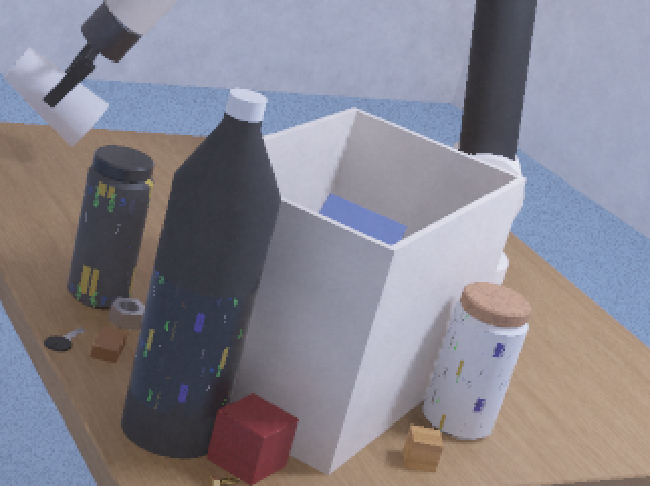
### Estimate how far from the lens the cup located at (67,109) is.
5.2 ft.

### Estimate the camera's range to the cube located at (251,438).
3.7 ft.

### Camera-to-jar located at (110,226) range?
4.3 ft.

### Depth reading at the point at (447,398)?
4.2 ft.

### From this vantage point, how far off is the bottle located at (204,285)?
3.6 ft.

